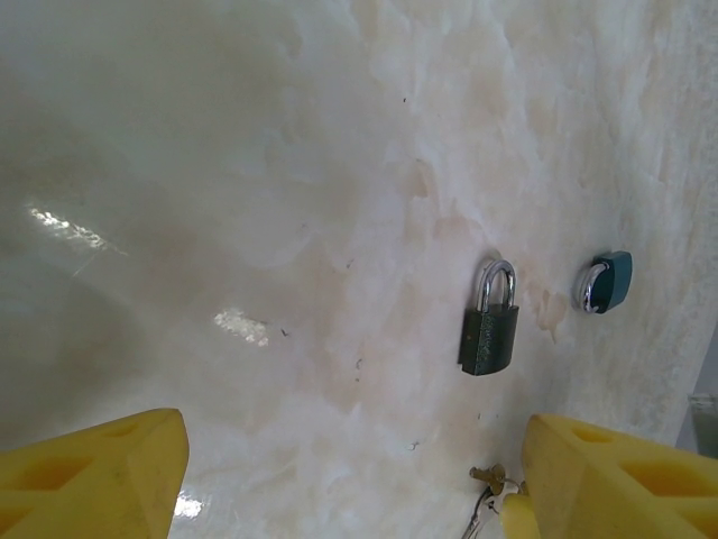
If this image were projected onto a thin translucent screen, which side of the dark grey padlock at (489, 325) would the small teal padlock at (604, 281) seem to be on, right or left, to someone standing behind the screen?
Left
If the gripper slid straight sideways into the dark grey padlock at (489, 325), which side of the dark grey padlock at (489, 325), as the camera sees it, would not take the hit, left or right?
Right
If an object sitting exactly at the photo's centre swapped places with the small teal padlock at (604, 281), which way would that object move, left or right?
Right
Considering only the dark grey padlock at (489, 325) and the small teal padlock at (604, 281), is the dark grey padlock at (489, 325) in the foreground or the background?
The foreground
